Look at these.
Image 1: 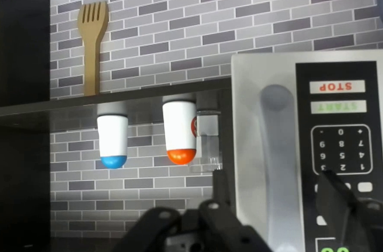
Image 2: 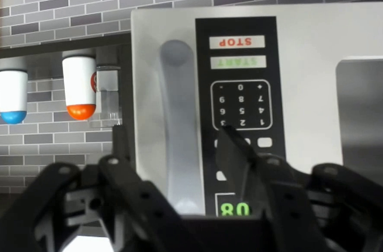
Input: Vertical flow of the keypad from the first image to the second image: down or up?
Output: up
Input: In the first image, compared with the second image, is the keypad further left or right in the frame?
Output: right
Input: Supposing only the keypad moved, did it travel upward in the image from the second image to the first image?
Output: no
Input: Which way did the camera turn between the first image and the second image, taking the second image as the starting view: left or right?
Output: left
